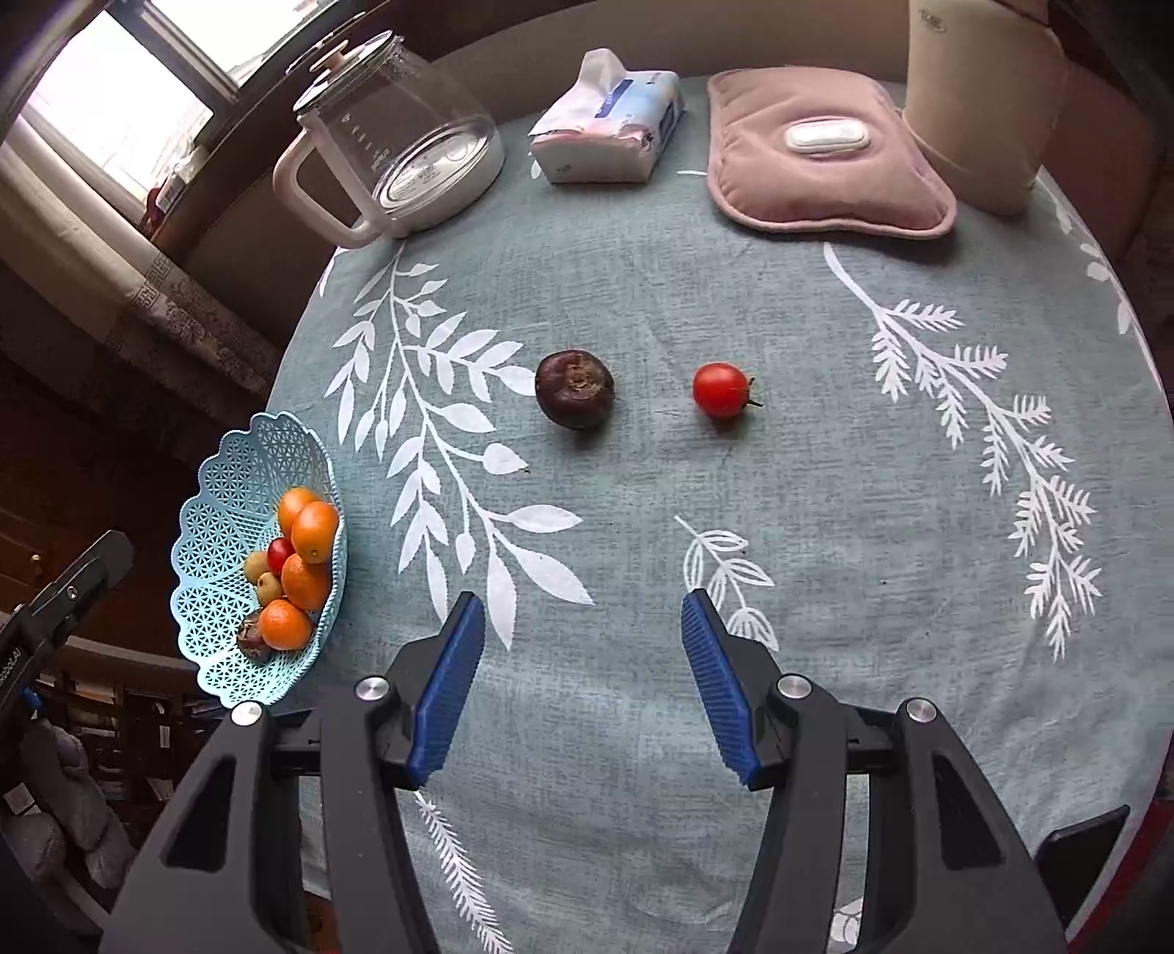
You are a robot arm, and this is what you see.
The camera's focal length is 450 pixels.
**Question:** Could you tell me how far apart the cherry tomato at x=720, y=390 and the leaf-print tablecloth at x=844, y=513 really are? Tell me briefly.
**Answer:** 83 millimeters or so.

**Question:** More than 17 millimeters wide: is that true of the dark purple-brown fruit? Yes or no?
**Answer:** yes

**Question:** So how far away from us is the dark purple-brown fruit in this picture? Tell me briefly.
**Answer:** It's about 226 millimeters away.

